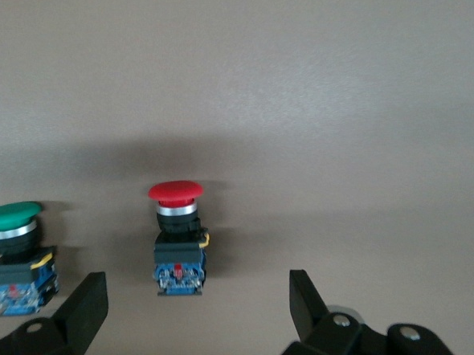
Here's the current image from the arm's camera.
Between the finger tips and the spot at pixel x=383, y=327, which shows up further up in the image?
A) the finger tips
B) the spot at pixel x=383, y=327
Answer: A
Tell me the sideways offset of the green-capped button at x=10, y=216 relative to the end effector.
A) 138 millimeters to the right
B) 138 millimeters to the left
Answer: B
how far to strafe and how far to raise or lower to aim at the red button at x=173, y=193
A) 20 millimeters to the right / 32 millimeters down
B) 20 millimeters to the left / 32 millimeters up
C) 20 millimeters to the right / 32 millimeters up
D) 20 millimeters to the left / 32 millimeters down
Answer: B
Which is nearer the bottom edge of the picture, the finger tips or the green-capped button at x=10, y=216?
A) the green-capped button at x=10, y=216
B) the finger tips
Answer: B
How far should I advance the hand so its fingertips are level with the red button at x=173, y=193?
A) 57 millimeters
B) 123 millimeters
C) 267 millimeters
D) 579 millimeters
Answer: A
